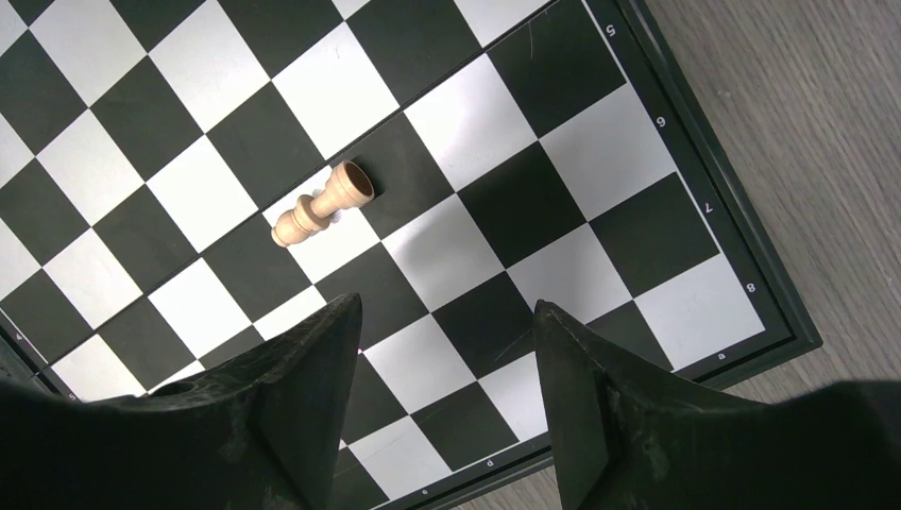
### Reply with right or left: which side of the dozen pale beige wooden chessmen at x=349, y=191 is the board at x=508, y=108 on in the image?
Right.

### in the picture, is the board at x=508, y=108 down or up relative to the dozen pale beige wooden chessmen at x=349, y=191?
Up.

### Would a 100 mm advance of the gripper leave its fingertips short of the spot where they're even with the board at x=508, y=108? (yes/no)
No.

